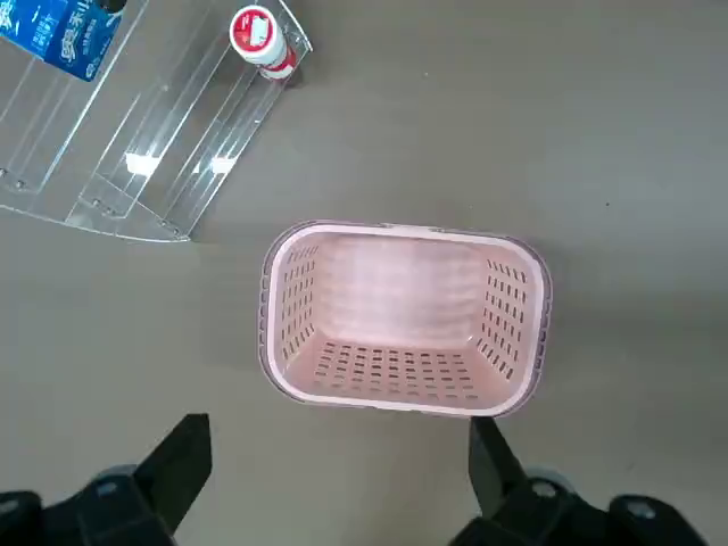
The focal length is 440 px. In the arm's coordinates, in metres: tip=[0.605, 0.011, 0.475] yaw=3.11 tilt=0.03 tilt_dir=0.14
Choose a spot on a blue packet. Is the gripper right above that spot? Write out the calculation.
Blue packet: pixel (69, 33)
Where the gripper would land: (374, 271)
Offset right in the image: about -0.243 m
Offset up in the image: about 0.227 m
Image right, in the arm's axes = (cos(yaw), sin(yaw)) = (cos(3.11), sin(3.11)) = (-1.000, 0.032)
Image up, in the arm's axes = (-sin(yaw), cos(yaw)) = (-0.032, -1.000)
Move = offset right * image right + offset up * image up = -0.243 * (-1.000, 0.032) + 0.227 * (-0.032, -1.000) = (0.236, -0.235) m
Target = tip + move = (0.605, 0.011) + (0.236, -0.235) = (0.841, -0.224) m
Distance to move = sqrt(0.236^2 + (-0.235)^2) = 0.333 m
Lined up (within 0.02 m)? 0.333 >= 0.02, so no
